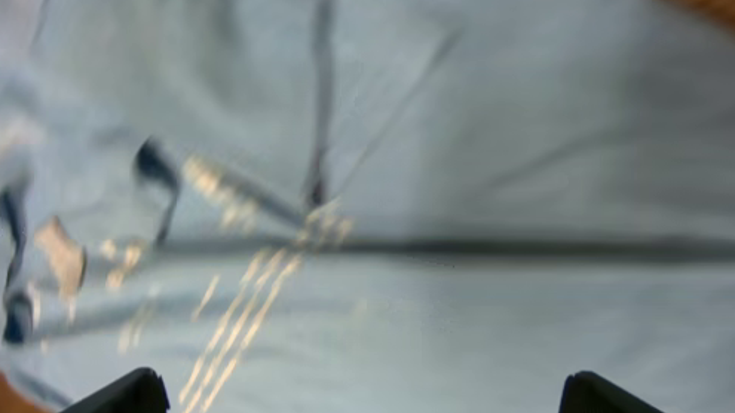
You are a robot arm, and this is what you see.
### Work out how far pixel x=180, y=100 is from the camera's viewpoint.
~0.231 m

### What's the camera depth reading for pixel x=582, y=63?
~0.168 m

### At what distance from the camera does pixel x=707, y=358 appear?
~0.191 m

### pixel x=679, y=34 further than 0.2 m from cam
Answer yes or no.
no

### From this vantage point, how far off is pixel x=648, y=103?
~0.166 m

